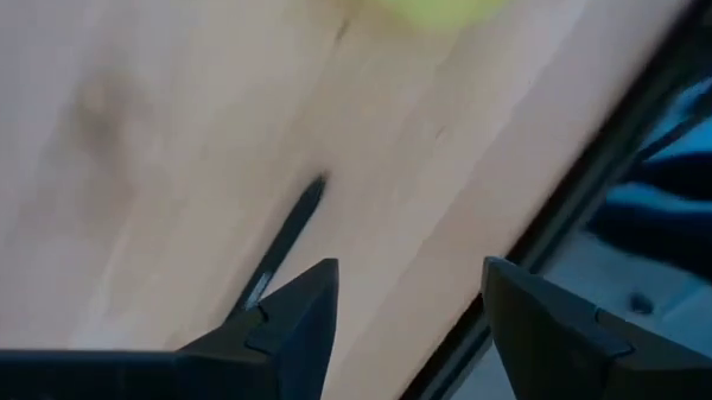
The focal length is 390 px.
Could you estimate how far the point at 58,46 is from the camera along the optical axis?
168 millimetres

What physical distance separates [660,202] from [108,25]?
303 mm

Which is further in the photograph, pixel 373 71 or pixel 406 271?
pixel 406 271

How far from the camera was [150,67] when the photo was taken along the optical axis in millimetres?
174

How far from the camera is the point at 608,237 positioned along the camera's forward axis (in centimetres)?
22.7

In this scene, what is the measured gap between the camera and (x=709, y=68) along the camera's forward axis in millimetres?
193

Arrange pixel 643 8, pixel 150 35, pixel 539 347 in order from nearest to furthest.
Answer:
pixel 539 347 → pixel 150 35 → pixel 643 8

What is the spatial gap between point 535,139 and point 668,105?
0.073 m

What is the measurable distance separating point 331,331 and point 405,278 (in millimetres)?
128

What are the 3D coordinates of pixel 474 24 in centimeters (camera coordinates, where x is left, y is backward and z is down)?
(-5.7, -18.5, -8.5)

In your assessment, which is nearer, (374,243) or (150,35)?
(150,35)

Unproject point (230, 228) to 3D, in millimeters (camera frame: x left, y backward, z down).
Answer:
(64, -199, 15)

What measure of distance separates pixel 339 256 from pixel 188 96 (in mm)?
109

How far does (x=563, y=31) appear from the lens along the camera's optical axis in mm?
191

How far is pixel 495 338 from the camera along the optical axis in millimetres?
94

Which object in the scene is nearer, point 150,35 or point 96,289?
point 150,35

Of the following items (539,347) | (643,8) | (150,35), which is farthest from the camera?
(643,8)

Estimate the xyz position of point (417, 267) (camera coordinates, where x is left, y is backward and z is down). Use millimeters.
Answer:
(-35, -218, 39)

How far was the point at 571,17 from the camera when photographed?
0.623 ft

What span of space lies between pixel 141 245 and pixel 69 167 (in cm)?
4.8

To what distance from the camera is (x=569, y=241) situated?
0.222m

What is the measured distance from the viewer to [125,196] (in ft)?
0.618

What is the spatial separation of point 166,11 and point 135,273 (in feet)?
0.421
